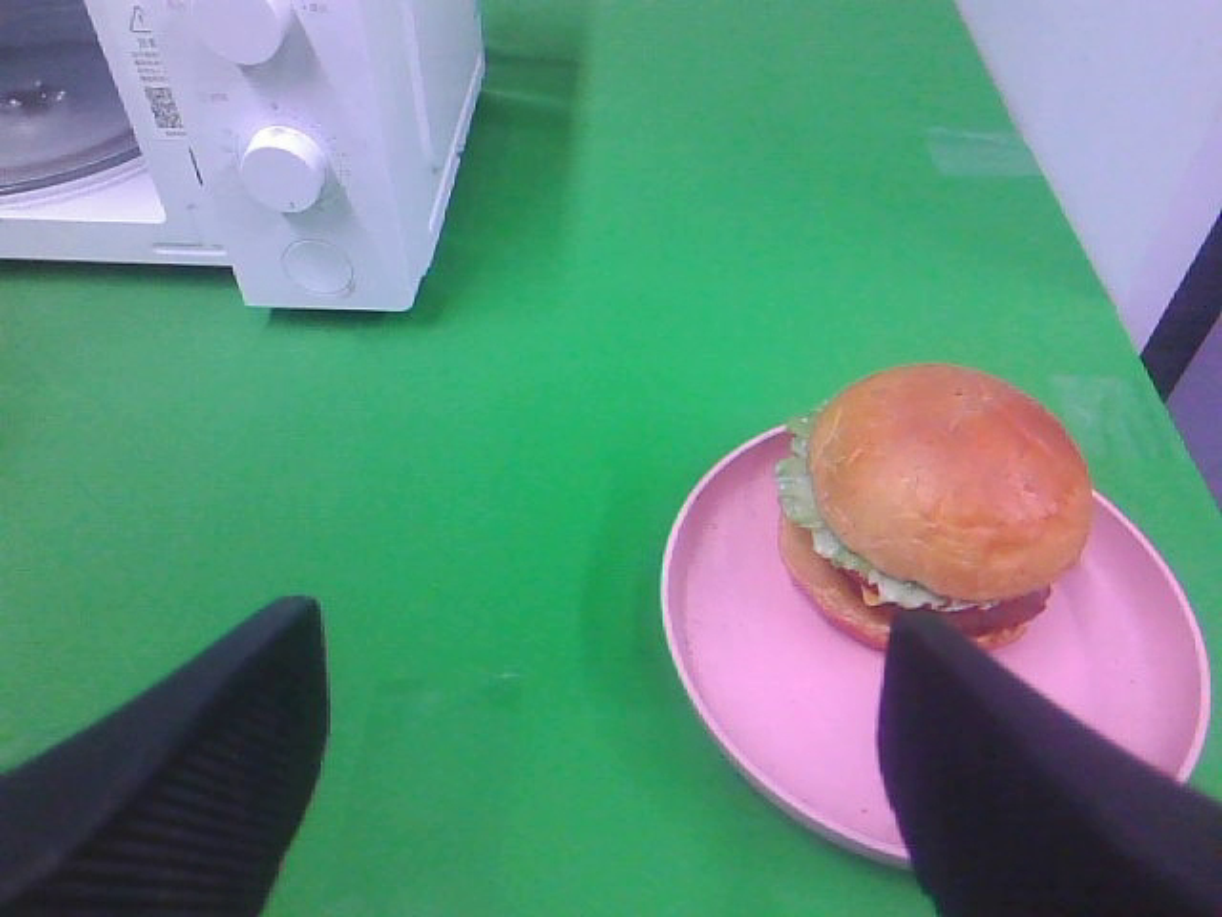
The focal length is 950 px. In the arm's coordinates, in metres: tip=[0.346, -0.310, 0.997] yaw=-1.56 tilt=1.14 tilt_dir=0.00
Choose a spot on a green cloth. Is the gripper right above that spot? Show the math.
Green cloth: at (631, 287)
Going straight down, the gripper lands: below the picture
Error right in the picture ≈ 0.027 m
Error up in the picture ≈ 0.379 m
Picture right, in the arm's axes = (cos(yaw), sin(yaw)) = (cos(-1.56), sin(-1.56)) = (0.011, -1.000)
Picture up, in the arm's axes = (-sin(yaw), cos(yaw)) = (1.000, 0.011)
Move = error right × picture right + error up × picture up = 0.027 × (0.011, -1.000) + 0.379 × (1.000, 0.011) = (0.379, -0.023) m
New position = tip + move = (0.346, -0.310) + (0.379, -0.023) = (0.725, -0.333) m
Length of the move = √(0.379² + (-0.023)²) = 0.380 m
Lined up (within 0.02 m)? 0.380 ≥ 0.02, so no
